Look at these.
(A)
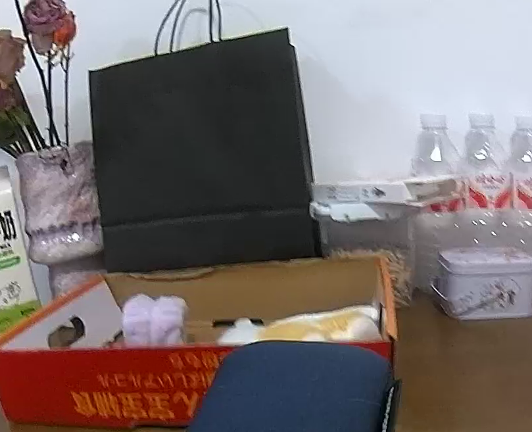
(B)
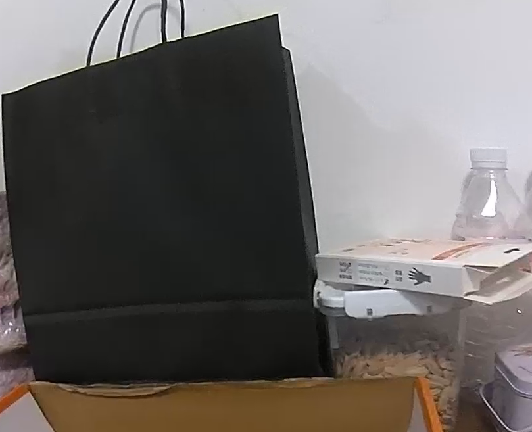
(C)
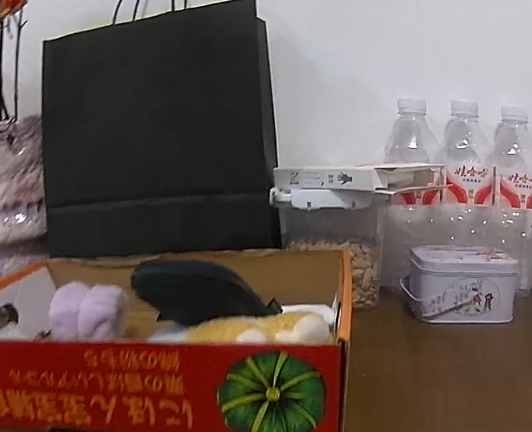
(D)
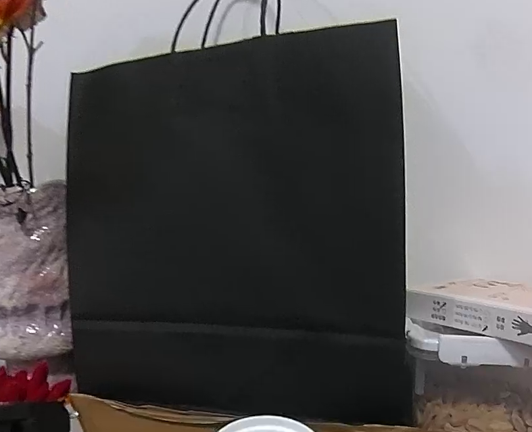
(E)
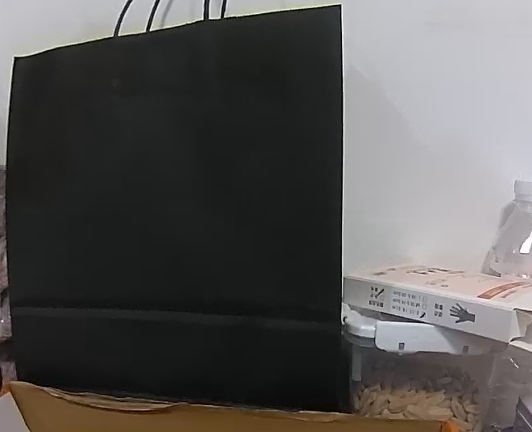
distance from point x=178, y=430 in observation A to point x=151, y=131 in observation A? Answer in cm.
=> 35.1 cm
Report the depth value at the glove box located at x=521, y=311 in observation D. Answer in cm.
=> 26.2 cm
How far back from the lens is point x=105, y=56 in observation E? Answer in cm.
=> 32.6 cm
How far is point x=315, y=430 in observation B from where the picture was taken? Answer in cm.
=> 32.5 cm
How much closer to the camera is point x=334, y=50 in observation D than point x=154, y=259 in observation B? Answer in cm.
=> 6.5 cm
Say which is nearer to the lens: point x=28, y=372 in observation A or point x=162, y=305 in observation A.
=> point x=28, y=372 in observation A
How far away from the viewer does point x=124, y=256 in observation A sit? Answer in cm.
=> 58.0 cm
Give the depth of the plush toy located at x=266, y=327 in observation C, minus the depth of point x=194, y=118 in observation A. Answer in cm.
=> -26.0 cm
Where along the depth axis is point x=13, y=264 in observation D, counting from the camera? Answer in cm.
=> 36.4 cm
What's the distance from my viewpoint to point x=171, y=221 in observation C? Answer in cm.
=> 50.0 cm
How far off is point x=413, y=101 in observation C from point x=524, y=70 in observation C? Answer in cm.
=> 16.2 cm
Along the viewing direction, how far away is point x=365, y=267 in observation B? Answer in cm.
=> 34.7 cm
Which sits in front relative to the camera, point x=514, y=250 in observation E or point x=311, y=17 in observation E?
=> point x=311, y=17 in observation E
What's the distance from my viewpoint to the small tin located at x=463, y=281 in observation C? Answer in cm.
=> 44.4 cm
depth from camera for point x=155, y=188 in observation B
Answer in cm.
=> 35.7 cm
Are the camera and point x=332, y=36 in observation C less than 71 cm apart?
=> yes
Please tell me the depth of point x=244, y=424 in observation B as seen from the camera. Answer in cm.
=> 33.6 cm
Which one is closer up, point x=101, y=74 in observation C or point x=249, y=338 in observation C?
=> point x=249, y=338 in observation C
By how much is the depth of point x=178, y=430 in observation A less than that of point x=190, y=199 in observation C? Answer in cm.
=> 16.5 cm
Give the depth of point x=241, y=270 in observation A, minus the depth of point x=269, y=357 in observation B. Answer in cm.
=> 18.8 cm
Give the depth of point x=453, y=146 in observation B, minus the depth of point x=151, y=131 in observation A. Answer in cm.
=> -13.3 cm
